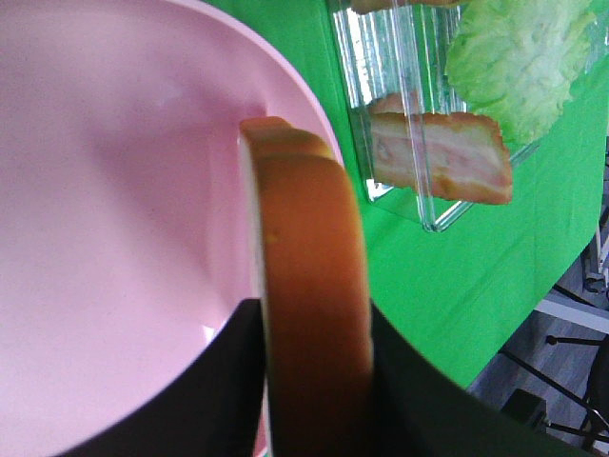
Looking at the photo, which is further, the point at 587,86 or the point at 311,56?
the point at 587,86

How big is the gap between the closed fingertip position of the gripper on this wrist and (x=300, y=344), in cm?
4.1

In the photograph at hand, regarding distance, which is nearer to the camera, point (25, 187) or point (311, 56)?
point (25, 187)

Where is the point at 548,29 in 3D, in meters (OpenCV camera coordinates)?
(0.149, -0.108, 0.288)

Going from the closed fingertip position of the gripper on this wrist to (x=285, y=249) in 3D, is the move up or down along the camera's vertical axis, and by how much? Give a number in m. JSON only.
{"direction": "up", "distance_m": 0.024}

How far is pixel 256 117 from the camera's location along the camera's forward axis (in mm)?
198

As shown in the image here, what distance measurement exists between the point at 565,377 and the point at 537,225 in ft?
9.92

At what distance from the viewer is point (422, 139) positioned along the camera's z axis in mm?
228

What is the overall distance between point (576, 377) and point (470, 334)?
3.25 m

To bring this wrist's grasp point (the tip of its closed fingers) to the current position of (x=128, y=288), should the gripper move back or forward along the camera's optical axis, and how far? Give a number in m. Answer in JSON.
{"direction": "forward", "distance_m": 0.067}

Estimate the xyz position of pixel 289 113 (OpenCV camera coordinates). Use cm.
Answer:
(-0.6, -4.0, 20.1)

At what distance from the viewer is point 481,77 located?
297 millimetres

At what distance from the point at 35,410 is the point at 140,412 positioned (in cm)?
13.1

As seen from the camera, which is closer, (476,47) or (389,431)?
(389,431)

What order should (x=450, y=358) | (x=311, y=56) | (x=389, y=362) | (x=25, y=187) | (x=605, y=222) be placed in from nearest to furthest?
(x=389, y=362), (x=25, y=187), (x=311, y=56), (x=450, y=358), (x=605, y=222)

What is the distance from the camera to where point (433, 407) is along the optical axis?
0.233 ft

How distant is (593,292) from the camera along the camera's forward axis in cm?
294.7

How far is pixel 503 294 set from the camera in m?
0.45

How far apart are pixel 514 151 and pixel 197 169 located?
0.22 metres

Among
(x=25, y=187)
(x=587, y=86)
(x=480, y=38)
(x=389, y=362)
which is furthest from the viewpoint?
(x=587, y=86)

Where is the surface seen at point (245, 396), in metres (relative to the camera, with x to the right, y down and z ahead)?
(-0.011, 0.035, 0.088)

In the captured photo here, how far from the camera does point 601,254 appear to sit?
285.3 centimetres

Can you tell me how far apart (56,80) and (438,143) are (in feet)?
0.52

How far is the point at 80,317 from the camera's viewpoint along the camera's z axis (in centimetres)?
17.6

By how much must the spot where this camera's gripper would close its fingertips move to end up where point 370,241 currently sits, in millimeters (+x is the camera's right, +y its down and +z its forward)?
(43, -10, 175)

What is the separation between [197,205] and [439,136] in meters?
0.12

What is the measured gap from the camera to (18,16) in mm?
131
